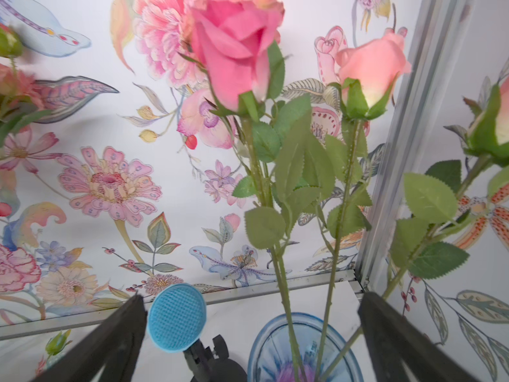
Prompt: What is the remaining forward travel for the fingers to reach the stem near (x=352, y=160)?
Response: 11.9 centimetres.

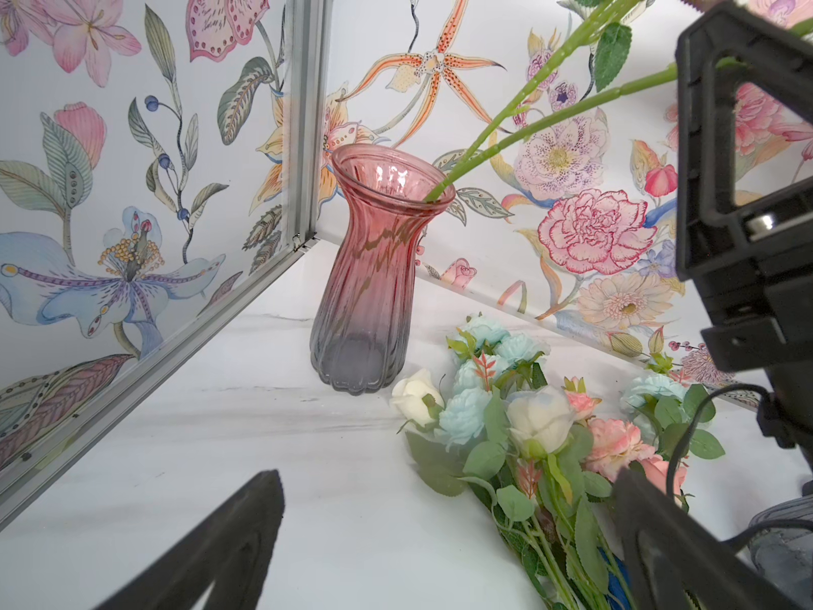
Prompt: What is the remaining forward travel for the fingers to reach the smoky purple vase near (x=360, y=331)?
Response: 21.2 centimetres.

